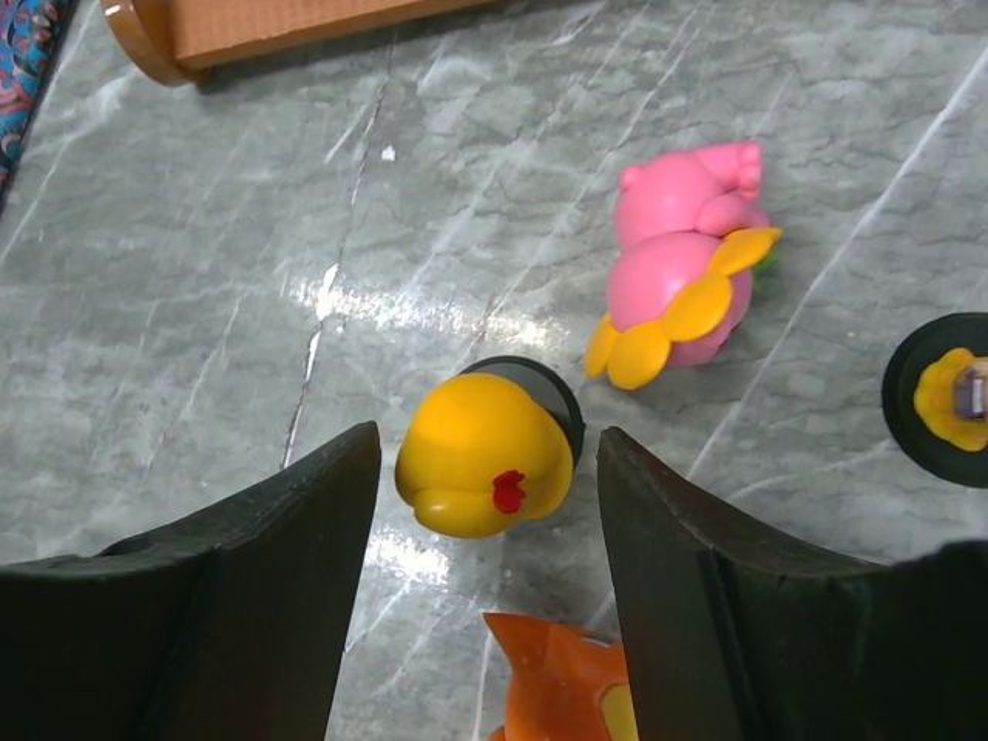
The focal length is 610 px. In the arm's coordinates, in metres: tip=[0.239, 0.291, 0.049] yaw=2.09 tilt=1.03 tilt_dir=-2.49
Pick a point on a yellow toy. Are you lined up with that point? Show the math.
Yellow toy: at (482, 454)
Spot straight below the gripper: (484, 443)
Offset right in the picture ~ 0.005 m
Offset up in the picture ~ -0.002 m
Picture right, in the arm's axes = (cos(yaw), sin(yaw)) = (cos(2.09), sin(2.09)) = (-0.496, 0.868)
Picture up, in the arm's axes = (-sin(yaw), cos(yaw)) = (-0.868, -0.496)
Move = offset right * picture right + offset up * picture up = 0.005 * (-0.496, 0.868) + (-0.002) * (-0.868, -0.496) = (-0.001, 0.005) m
Goal = tip + move = (0.239, 0.291) + (-0.001, 0.005) = (0.238, 0.296) m
Distance to move = sqrt((-0.001)**2 + 0.005**2) = 0.005 m
Lined up (within 0.02 m)? 0.005 < 0.02, so yes
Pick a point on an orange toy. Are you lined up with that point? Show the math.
Orange toy: at (564, 687)
Spot straight below the gripper: (484, 443)
Offset right in the picture ~ 0.017 m
Offset up in the picture ~ -0.058 m
Picture right, in the arm's axes = (cos(yaw), sin(yaw)) = (cos(2.09), sin(2.09)) = (-0.496, 0.868)
Picture up, in the arm's axes = (-sin(yaw), cos(yaw)) = (-0.868, -0.496)
Move = offset right * picture right + offset up * picture up = 0.017 * (-0.496, 0.868) + (-0.058) * (-0.868, -0.496) = (0.042, 0.044) m
Goal = tip + move = (0.239, 0.291) + (0.042, 0.044) = (0.281, 0.335) m
Distance to move = sqrt(0.042**2 + 0.044**2) = 0.061 m
Lined up (within 0.02 m)? 0.061 >= 0.02, so no
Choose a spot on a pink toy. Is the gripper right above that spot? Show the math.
Pink toy: at (680, 261)
Spot straight below the gripper: (484, 443)
Offset right in the picture ~ 0.048 m
Offset up in the picture ~ 0.042 m
Picture right, in the arm's axes = (cos(yaw), sin(yaw)) = (cos(2.09), sin(2.09)) = (-0.496, 0.868)
Picture up, in the arm's axes = (-sin(yaw), cos(yaw)) = (-0.868, -0.496)
Move = offset right * picture right + offset up * picture up = 0.048 * (-0.496, 0.868) + 0.042 * (-0.868, -0.496) = (-0.060, 0.021) m
Goal = tip + move = (0.239, 0.291) + (-0.060, 0.021) = (0.179, 0.312) m
Distance to move = sqrt((-0.060)**2 + 0.021**2) = 0.064 m
Lined up (within 0.02 m)? 0.064 >= 0.02, so no
